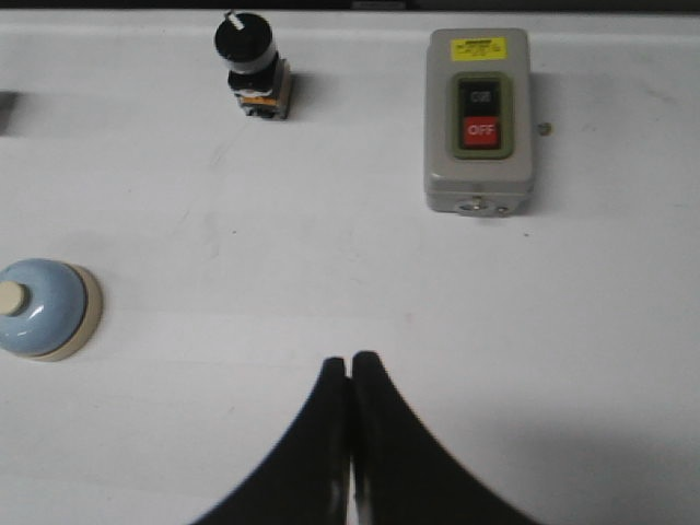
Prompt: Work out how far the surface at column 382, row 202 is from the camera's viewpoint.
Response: 0.346m

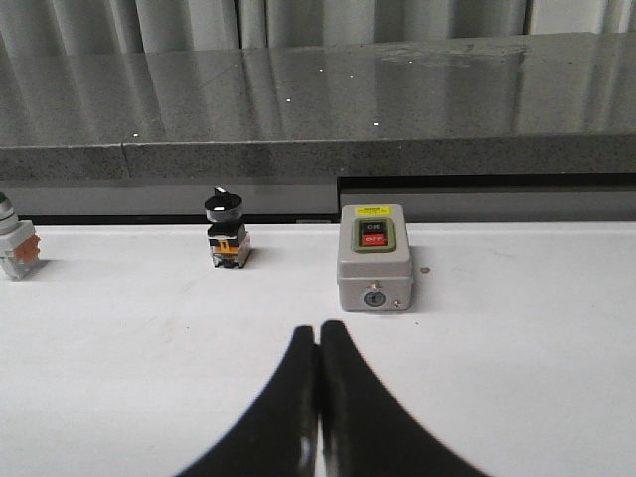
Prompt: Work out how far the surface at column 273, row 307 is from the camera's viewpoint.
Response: 0.413m

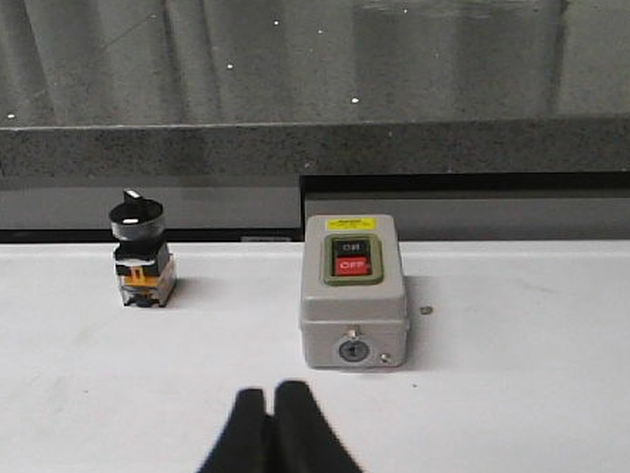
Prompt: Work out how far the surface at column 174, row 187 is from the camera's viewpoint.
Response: 0.522m

